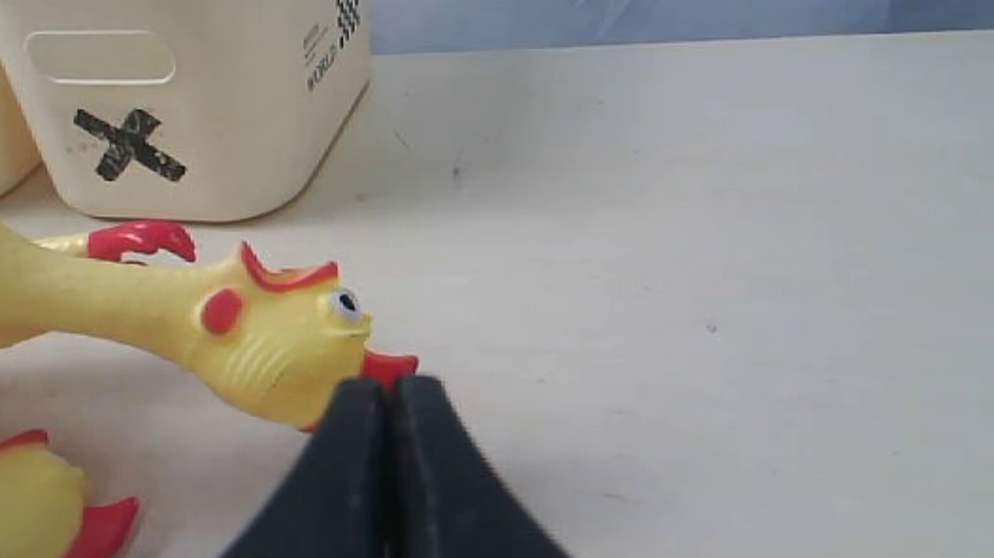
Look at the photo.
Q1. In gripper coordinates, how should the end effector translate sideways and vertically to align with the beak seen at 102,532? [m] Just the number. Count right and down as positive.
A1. (-0.099, 0.156)

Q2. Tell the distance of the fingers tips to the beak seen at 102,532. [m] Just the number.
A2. 0.250

